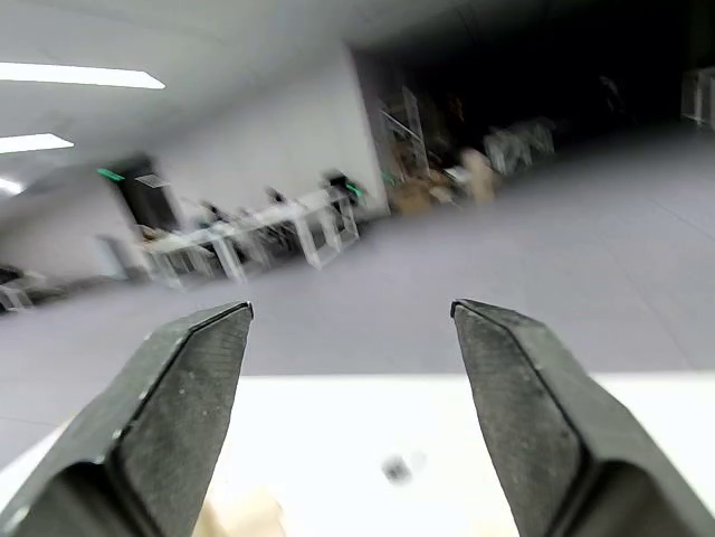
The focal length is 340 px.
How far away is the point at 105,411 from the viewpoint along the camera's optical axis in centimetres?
5.6

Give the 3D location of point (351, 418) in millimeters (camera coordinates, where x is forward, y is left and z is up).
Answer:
(469, 5, -179)

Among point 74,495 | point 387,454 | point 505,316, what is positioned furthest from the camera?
point 387,454

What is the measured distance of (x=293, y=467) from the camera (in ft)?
1.380

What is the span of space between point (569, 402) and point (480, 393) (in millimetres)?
31

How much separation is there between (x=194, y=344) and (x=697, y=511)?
0.274 feet

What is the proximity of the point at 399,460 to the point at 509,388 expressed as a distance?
360mm

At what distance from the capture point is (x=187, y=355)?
69mm

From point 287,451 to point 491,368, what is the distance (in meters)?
0.434

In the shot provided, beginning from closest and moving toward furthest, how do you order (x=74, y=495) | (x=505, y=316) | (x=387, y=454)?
(x=74, y=495), (x=505, y=316), (x=387, y=454)

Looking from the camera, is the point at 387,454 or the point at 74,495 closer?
the point at 74,495

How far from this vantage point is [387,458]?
1.289 ft

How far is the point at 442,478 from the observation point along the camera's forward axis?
1.151 ft

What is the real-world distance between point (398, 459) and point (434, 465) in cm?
4.1

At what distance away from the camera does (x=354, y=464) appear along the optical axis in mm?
398

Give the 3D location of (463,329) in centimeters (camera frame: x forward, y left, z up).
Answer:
(9.5, -3.0, -1.1)

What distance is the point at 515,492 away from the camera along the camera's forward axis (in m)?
0.069

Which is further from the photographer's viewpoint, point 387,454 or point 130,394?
point 387,454

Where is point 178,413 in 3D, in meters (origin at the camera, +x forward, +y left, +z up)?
(0.065, 0.034, -0.024)

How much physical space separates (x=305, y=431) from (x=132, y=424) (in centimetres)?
45.5

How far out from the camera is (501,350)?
73 millimetres

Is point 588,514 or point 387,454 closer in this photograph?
point 588,514

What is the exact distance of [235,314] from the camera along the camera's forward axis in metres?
0.092
